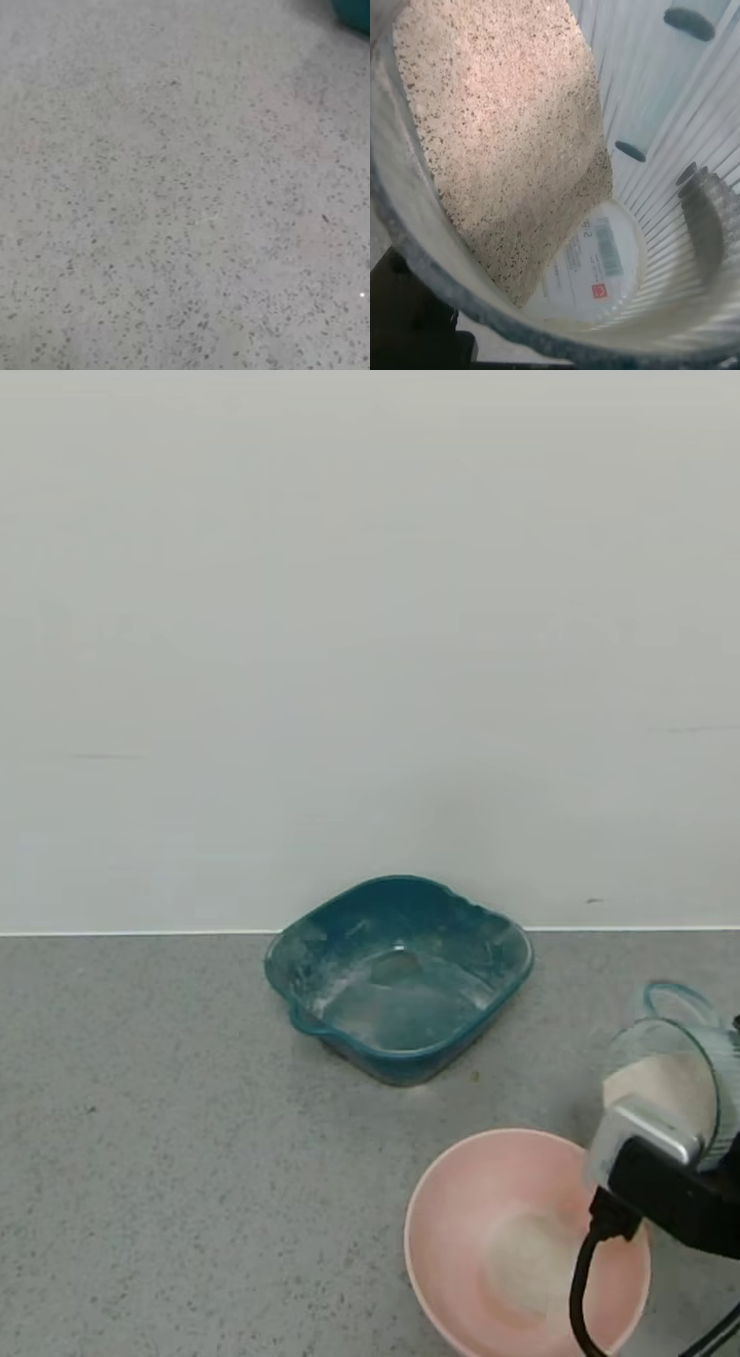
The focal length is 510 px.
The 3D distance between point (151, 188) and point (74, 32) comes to 0.242 m.
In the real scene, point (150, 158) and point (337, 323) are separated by 0.176 m, point to point.
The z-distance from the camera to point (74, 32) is 0.519 m.
